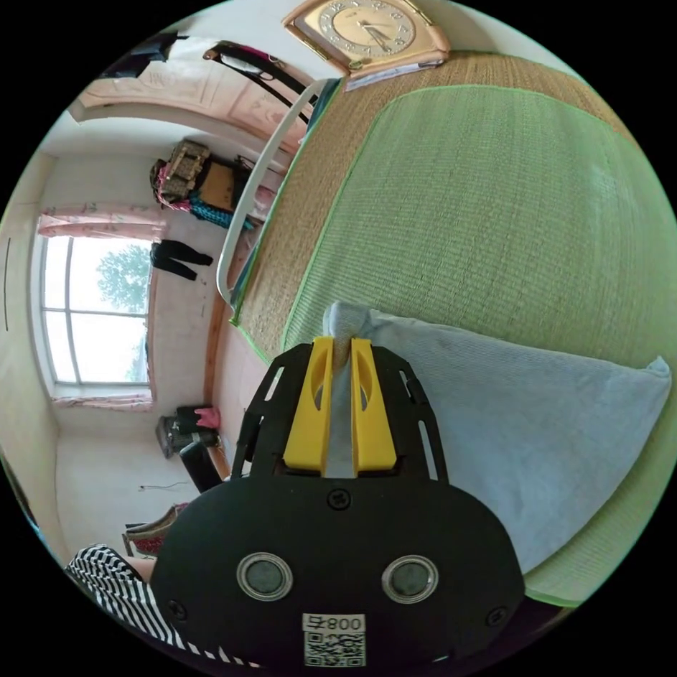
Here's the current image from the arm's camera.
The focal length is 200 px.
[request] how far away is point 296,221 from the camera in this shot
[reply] 527 mm.
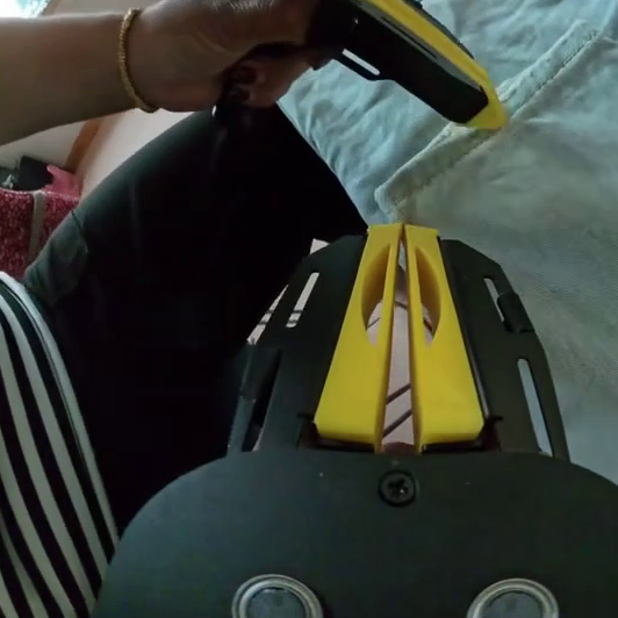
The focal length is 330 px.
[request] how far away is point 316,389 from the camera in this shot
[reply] 74 mm.
